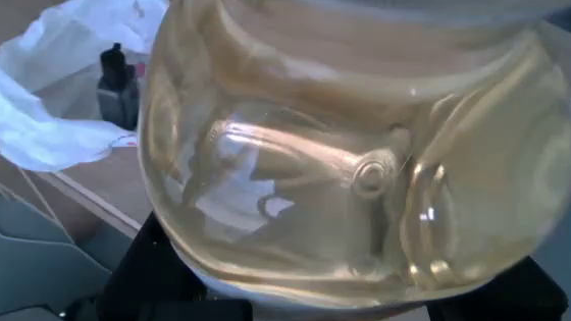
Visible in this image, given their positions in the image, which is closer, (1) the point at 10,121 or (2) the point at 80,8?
(1) the point at 10,121

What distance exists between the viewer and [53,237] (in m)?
1.055

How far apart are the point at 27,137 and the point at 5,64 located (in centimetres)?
14.1

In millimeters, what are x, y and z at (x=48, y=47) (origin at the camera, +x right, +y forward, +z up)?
(-389, 524, 186)

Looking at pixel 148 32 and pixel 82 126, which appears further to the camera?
pixel 148 32

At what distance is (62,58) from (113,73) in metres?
0.184

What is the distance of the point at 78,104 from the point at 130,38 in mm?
154

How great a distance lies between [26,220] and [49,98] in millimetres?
791

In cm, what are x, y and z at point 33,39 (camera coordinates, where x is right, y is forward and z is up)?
(-40.6, 51.2, 19.5)

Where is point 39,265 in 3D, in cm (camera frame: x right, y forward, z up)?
(-76.6, 100.0, -32.7)

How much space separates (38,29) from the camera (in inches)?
20.18

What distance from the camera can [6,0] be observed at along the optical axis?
636 millimetres

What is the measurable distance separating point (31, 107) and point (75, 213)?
2.157 ft

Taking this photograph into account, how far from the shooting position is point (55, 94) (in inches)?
20.53

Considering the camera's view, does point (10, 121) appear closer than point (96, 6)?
Yes

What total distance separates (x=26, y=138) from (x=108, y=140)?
0.334ft

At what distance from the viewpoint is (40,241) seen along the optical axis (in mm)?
1039

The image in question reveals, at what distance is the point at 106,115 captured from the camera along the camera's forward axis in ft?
1.541

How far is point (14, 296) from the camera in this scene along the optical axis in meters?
0.941

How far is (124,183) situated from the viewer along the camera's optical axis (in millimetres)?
479

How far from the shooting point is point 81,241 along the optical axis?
1.065 m
